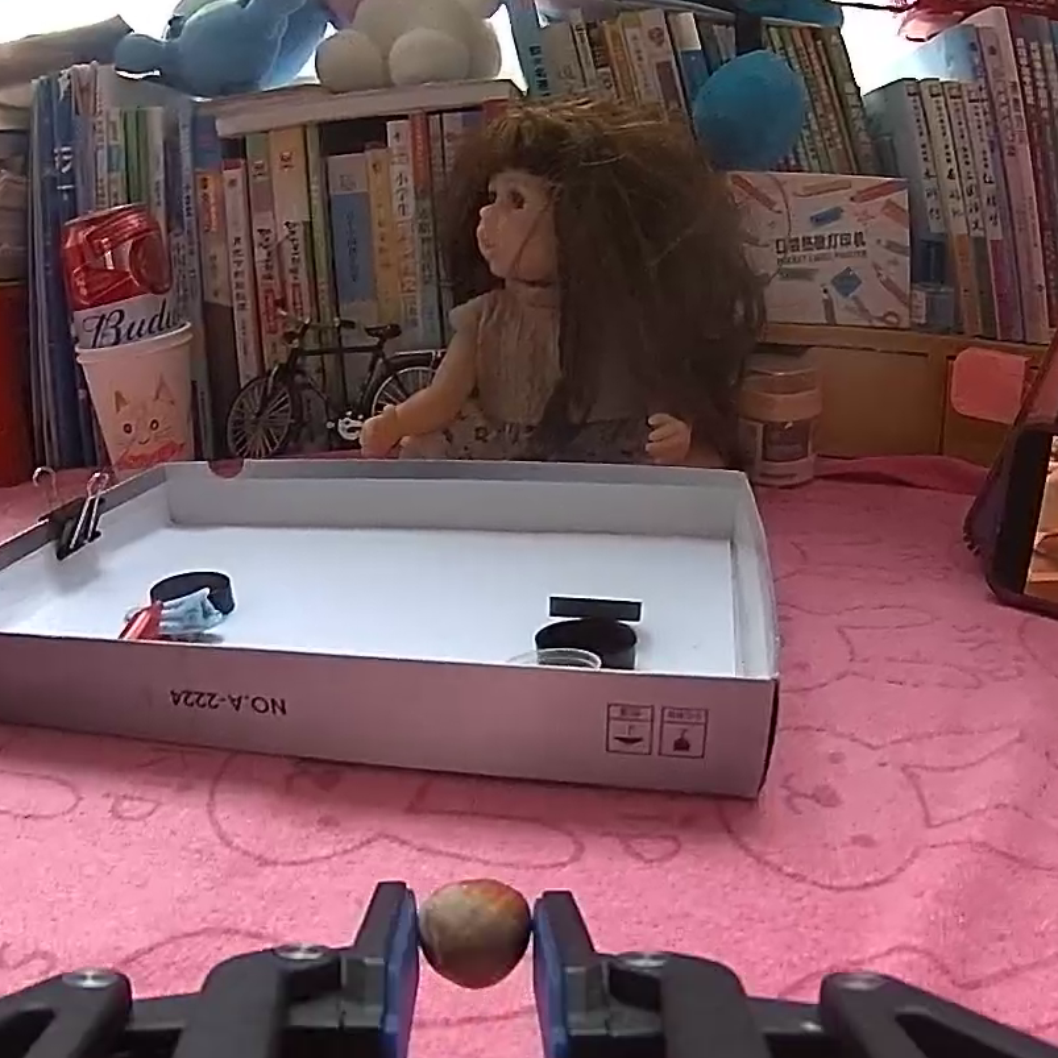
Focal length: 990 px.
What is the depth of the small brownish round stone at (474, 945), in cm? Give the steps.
True span ≈ 1.5 cm
Endpoints: (474, 880), (474, 988)
Apparent span = 988 − 880 = 108 px
Distance from the camera = focal length × true span ÷ apparent span = 990 × 1.5 ÷ 108 = 13.8 cm
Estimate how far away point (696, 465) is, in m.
0.491
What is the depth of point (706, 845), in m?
0.240
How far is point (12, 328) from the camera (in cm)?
62.7
